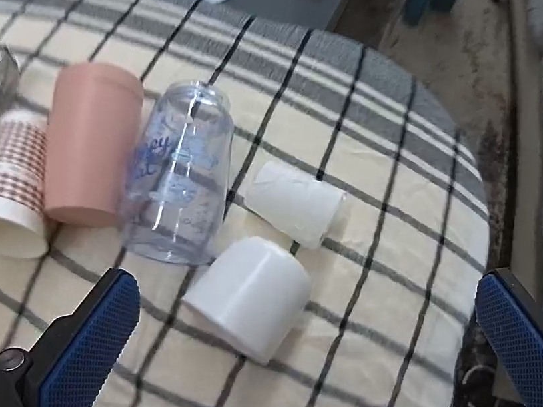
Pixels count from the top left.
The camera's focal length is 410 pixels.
1. Looking at the bottle at pixel (x=180, y=168), how wide is it? Answer in a sentence.
The span of the bottle at pixel (x=180, y=168) from edge to edge is 6.5 cm.
2. Along the viewing direction, how far away is the pink cup at pixel (x=94, y=120)? Answer in a sentence.
The pink cup at pixel (x=94, y=120) appears at a camera distance of 25.3 cm.
3. At what distance from the camera does the white cup at pixel (x=254, y=291) appear? Answer in a sentence.
From where the picture was taken, the white cup at pixel (x=254, y=291) is about 22.7 cm away.
4. How far away from the viewer does the bottle at pixel (x=180, y=168) sit? Answer in a sentence.
The camera sees the bottle at pixel (x=180, y=168) at a depth of 24.9 cm.
